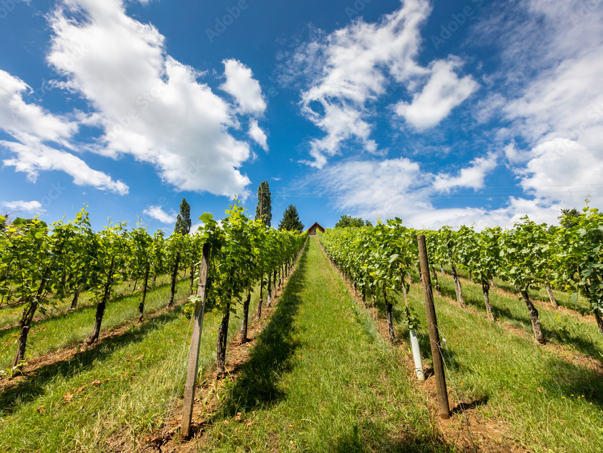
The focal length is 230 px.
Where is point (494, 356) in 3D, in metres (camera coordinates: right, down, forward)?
(4.21, 2.85, 4.67)

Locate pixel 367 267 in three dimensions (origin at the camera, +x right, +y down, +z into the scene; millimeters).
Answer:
(2022, 1254, 6707)

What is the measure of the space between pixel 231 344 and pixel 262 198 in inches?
764

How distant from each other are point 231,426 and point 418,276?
49.3 feet

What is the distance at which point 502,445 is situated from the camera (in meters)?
2.89

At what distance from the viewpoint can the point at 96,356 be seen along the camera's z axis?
229 inches

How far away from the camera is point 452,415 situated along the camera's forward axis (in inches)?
137

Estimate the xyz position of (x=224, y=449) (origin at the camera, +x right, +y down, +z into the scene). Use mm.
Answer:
(-1001, 3008, 3110)

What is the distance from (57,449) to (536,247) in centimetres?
1024

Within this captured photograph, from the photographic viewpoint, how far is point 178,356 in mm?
5506

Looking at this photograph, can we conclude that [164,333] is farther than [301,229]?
No

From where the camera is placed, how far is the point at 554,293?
1066 cm

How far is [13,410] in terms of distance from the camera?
4.09 metres

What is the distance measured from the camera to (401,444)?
2.97m

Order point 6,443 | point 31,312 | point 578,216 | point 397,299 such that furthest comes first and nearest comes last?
point 397,299 → point 31,312 → point 578,216 → point 6,443

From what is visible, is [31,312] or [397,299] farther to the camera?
[397,299]

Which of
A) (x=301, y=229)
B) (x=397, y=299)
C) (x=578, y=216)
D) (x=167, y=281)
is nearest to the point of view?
(x=578, y=216)

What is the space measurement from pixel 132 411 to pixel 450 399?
532 centimetres

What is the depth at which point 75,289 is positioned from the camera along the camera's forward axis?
6.74m

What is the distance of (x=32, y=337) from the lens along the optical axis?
6913 mm

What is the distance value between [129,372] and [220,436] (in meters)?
2.92

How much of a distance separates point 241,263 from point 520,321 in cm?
891

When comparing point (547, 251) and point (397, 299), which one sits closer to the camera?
point (547, 251)
